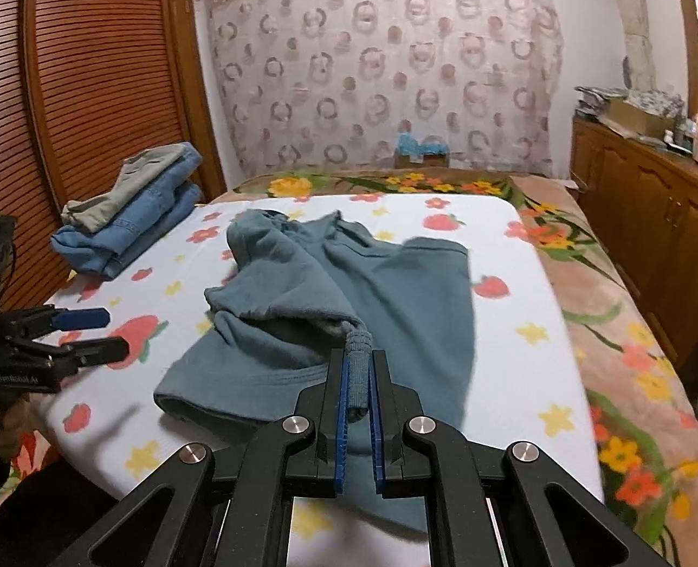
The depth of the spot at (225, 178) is 2.1 metres.
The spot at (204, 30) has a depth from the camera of 1.6 metres.
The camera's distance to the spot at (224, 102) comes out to 1.8 metres.
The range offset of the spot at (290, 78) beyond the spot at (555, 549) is 1.7 metres.
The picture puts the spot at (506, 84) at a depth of 1.6 metres.
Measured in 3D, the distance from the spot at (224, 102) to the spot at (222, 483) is 2.2 metres.
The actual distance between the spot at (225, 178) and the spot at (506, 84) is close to 1.7 metres.
